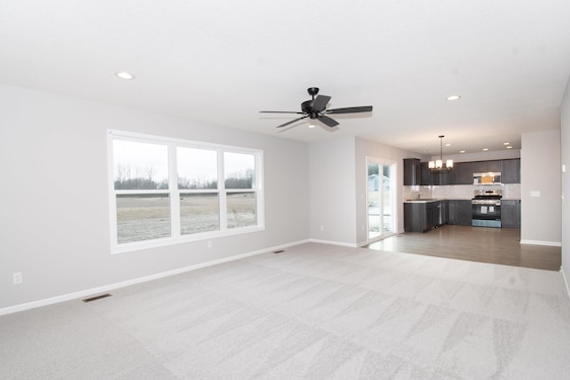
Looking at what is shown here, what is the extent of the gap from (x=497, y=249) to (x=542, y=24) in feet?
16.8

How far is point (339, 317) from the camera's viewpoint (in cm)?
298

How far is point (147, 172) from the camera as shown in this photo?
4.57 m

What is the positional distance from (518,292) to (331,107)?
3.43 metres

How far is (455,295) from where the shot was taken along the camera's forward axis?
3.52 metres

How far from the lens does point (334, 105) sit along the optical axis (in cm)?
428

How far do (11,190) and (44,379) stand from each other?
2309 mm

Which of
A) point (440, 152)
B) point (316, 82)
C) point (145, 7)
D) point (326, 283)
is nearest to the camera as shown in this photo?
point (145, 7)

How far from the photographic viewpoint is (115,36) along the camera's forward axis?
2411mm

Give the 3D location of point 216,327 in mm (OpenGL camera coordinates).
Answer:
(-666, -1347, -2816)

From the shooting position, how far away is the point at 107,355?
239cm

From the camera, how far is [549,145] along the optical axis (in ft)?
20.8

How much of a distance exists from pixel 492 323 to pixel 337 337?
1543mm

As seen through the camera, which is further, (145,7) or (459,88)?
(459,88)

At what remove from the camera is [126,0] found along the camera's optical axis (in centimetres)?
197

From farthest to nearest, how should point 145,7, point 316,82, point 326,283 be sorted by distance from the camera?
point 326,283
point 316,82
point 145,7

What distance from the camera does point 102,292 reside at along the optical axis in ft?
12.9

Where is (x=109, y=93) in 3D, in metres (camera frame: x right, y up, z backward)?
(-2.20, 1.20, -3.71)

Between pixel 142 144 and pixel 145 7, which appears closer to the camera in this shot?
pixel 145 7

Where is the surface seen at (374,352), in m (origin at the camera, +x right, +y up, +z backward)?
(0.73, -1.32, -2.33)

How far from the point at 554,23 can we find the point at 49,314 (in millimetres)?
5478

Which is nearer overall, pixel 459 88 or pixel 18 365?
pixel 18 365

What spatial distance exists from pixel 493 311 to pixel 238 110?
13.5 ft
